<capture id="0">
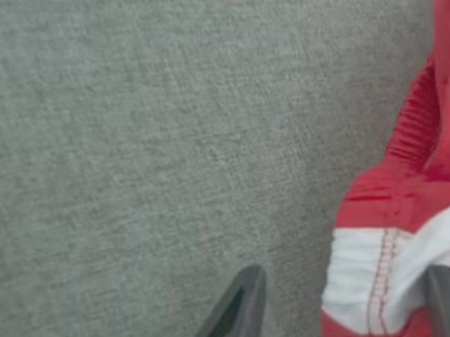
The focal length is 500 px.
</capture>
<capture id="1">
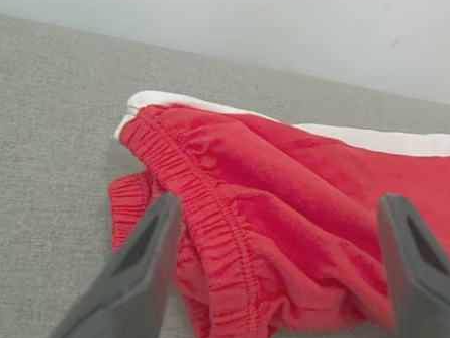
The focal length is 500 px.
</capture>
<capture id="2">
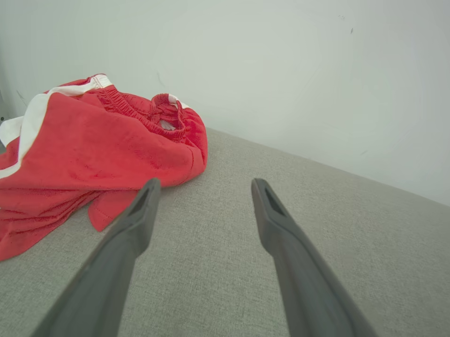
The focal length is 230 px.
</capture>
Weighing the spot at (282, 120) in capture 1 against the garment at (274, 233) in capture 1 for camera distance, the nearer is the garment at (274, 233) in capture 1.
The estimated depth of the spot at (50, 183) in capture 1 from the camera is 240 mm.
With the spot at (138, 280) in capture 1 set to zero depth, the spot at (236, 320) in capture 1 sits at 95 mm.
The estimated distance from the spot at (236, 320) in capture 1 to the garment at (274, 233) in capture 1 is 35 mm.
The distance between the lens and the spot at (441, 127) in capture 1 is 405 mm.
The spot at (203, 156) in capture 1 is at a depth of 210 mm.
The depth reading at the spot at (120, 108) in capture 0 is 121 mm.
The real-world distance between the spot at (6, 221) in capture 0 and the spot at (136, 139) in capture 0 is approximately 31 mm.
